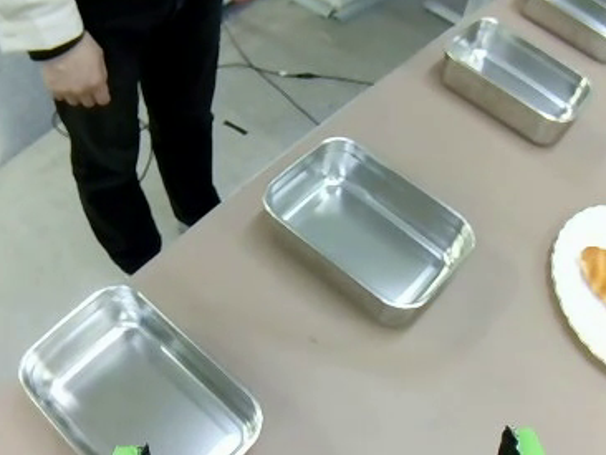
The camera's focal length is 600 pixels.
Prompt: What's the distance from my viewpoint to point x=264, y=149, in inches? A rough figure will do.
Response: Depth: 74 inches.

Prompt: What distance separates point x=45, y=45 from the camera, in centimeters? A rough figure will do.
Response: It's about 71 centimeters away.

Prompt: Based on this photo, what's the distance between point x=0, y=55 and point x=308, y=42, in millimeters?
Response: About 1202 millimeters apart.

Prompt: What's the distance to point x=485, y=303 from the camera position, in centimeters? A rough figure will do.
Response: The depth is 58 centimeters.

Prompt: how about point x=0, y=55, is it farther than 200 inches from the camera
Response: No.

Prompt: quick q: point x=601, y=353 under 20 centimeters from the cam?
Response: No.

